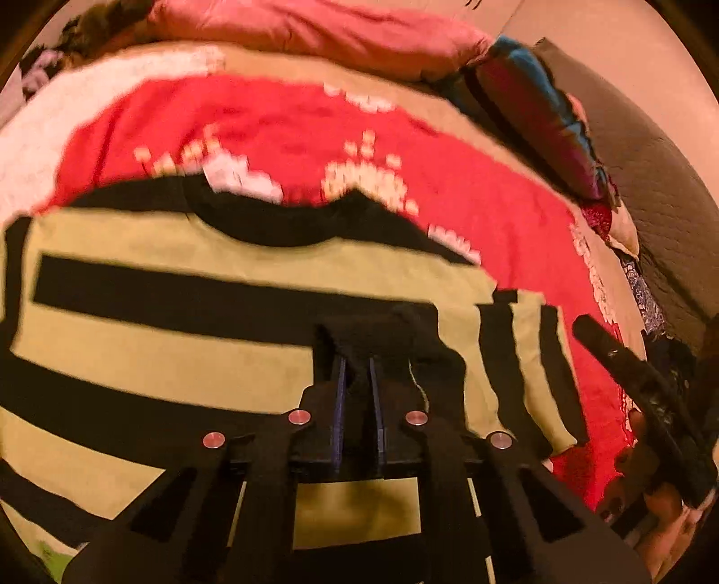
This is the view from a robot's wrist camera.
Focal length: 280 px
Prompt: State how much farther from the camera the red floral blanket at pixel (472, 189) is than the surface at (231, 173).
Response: 11.7 cm

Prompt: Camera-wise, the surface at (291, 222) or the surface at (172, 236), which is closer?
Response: The surface at (172, 236)

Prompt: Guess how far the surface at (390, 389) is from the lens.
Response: 9.6 cm

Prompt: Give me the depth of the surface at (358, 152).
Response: 26.7 cm

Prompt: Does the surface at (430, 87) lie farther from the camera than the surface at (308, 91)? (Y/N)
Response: Y

